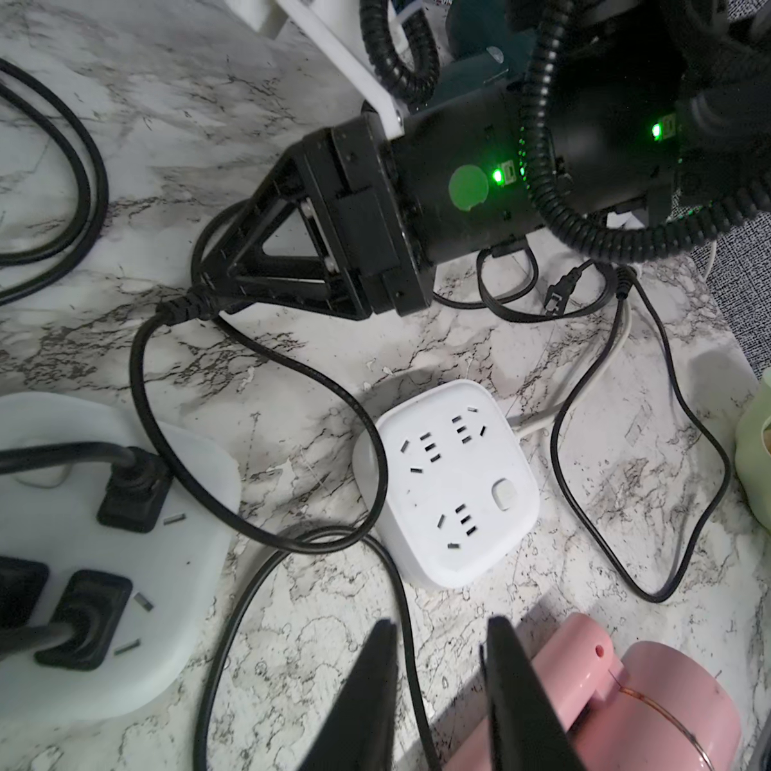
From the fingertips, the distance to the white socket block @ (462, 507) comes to fourteen centimetres.
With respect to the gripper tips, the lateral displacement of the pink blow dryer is twelve centimetres right.
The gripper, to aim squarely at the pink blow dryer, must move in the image down.
